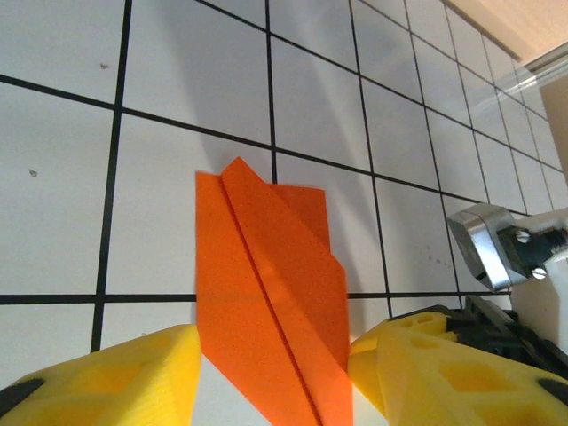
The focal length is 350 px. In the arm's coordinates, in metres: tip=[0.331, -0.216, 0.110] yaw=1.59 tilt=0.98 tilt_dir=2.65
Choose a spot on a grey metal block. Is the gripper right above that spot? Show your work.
Grey metal block: at (485, 245)
Going straight down, the gripper lands at: (165, 342)
Offset right in the image: about 0.121 m
Offset up in the image: about 0.045 m
Image right, in the arm's axes = (cos(yaw), sin(yaw)) = (cos(1.59), sin(1.59)) = (-0.019, 1.000)
Image up, in the arm's axes = (-sin(yaw), cos(yaw)) = (-1.000, -0.019)
Move = offset right * image right + offset up * image up = 0.121 * (-0.019, 1.000) + 0.045 * (-1.000, -0.019) = (-0.047, 0.120) m
Target = tip + move = (0.331, -0.216) + (-0.047, 0.120) = (0.284, -0.096) m
Length of the move = sqrt((-0.047)^2 + 0.120^2) = 0.129 m
Lined up (within 0.02 m)? 0.129 >= 0.02, so no
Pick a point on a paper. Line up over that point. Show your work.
Paper: at (266, 302)
Going straight down, the gripper lands at: (165, 342)
Offset right in the image: about 0.057 m
Offset up in the image: about 0.023 m
Image right, in the arm's axes = (cos(yaw), sin(yaw)) = (cos(1.59), sin(1.59)) = (-0.019, 1.000)
Image up, in the arm's axes = (-sin(yaw), cos(yaw)) = (-1.000, -0.019)
Move = offset right * image right + offset up * image up = 0.057 * (-0.019, 1.000) + 0.023 * (-1.000, -0.019) = (-0.024, 0.057) m
Target = tip + move = (0.331, -0.216) + (-0.024, 0.057) = (0.307, -0.159) m
Length of the move = sqrt((-0.024)^2 + 0.057^2) = 0.062 m
Lined up to begin with (within 0.02 m)? 0.062 >= 0.02, so no
